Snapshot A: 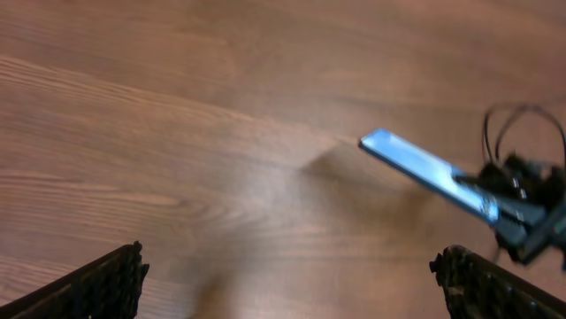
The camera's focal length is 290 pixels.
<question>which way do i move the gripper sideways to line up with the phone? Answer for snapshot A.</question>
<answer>right</answer>
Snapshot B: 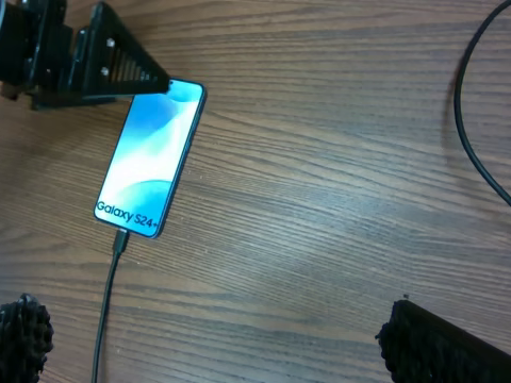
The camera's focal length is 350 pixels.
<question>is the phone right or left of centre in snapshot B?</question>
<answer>left</answer>
